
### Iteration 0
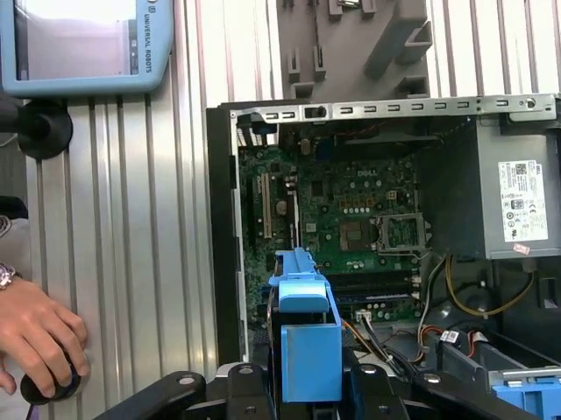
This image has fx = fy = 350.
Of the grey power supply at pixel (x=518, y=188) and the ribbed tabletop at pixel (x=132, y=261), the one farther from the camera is the ribbed tabletop.
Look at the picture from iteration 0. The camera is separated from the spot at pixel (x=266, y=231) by 454 mm.

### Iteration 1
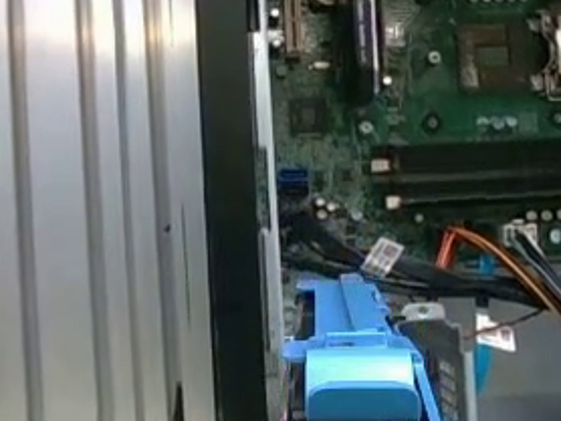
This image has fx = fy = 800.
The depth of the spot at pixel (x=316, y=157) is 453 mm.

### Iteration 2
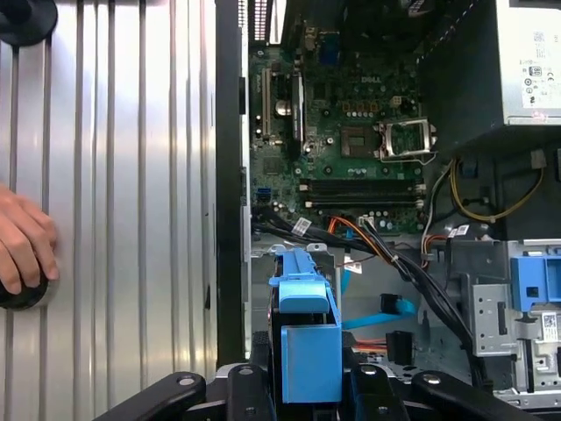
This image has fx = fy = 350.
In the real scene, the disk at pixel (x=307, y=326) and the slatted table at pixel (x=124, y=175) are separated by 393 mm, point to point.
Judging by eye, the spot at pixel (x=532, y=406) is 288 mm from the camera.
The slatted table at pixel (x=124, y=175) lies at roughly 443 mm from the camera.
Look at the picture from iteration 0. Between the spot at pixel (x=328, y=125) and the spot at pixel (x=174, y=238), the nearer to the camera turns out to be the spot at pixel (x=328, y=125).
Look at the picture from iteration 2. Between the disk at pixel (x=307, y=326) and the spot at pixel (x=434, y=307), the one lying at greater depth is the spot at pixel (x=434, y=307).
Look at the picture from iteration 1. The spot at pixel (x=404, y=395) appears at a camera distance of 123 mm.
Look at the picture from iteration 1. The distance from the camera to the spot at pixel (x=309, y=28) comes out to 455 mm.
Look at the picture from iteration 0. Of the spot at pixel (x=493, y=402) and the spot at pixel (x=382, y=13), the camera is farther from the spot at pixel (x=382, y=13).
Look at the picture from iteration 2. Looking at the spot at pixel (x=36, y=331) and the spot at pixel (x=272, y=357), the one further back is the spot at pixel (x=36, y=331).
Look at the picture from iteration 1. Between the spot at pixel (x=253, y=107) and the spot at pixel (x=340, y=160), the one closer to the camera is the spot at pixel (x=253, y=107).
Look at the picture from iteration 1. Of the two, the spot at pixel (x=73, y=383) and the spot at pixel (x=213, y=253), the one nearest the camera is the spot at pixel (x=213, y=253).
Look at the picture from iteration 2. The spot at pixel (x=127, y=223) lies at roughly 439 mm from the camera.
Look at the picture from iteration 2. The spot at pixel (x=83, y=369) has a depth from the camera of 421 mm.
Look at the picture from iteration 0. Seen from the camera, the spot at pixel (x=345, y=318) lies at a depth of 449 mm.
